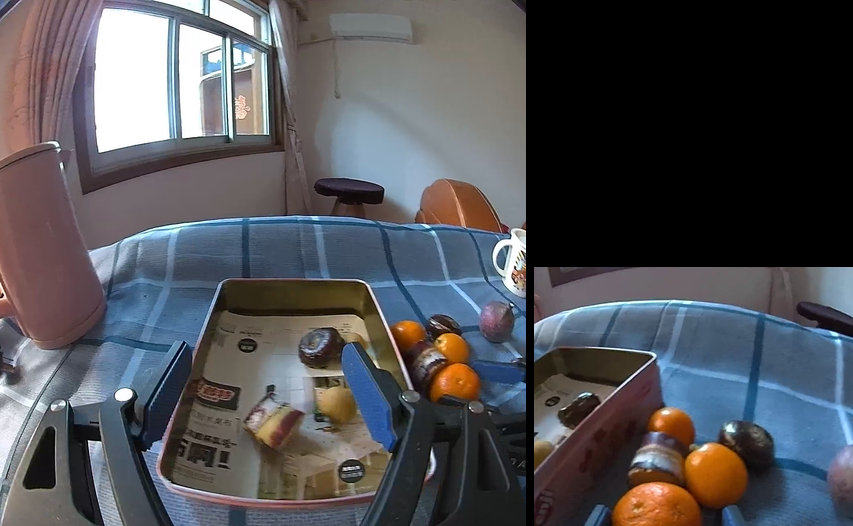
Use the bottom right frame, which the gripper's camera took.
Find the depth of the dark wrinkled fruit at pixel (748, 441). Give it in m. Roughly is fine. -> Close to 0.15 meters.
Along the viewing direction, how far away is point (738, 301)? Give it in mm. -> 1842 millimeters or so.
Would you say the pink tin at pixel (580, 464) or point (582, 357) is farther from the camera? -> That would be point (582, 357).
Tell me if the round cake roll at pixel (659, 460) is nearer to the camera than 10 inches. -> yes
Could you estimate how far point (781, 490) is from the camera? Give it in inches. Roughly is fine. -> 6 inches or so.
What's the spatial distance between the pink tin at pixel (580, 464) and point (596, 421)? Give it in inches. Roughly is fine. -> roughly 1 inch
